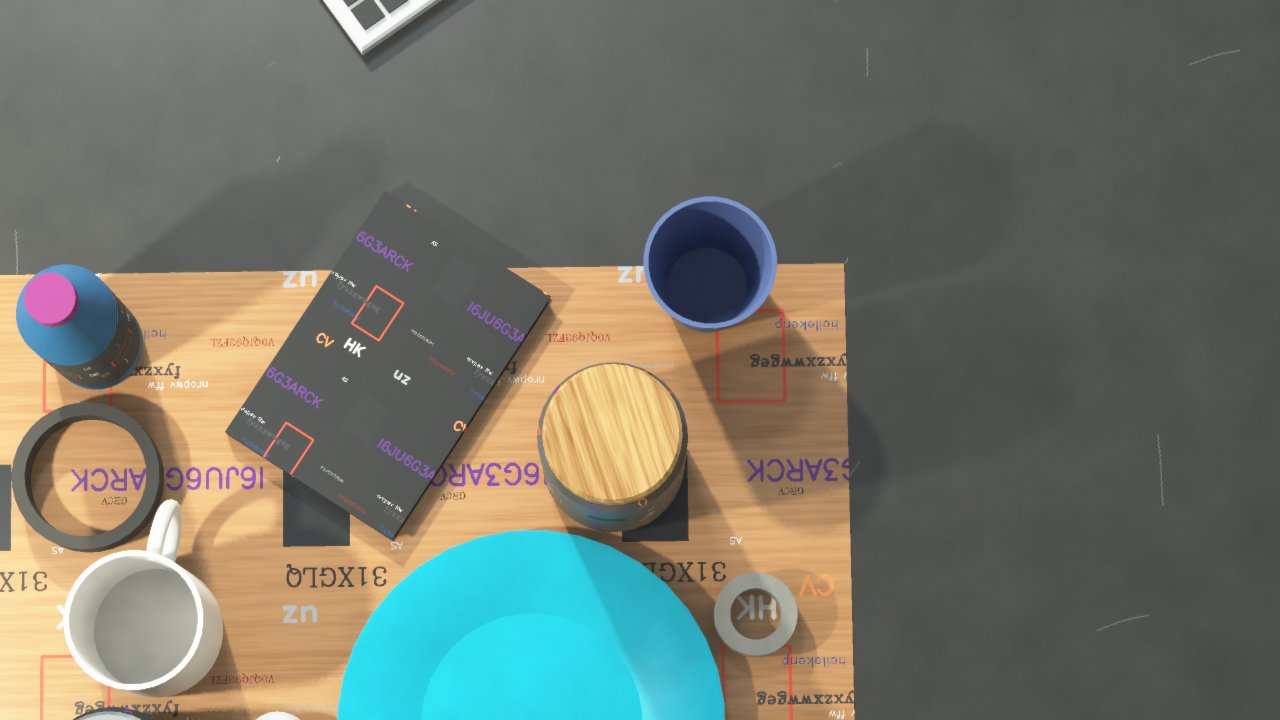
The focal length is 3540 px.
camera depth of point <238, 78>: 227 cm
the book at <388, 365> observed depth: 223 cm
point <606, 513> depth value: 211 cm
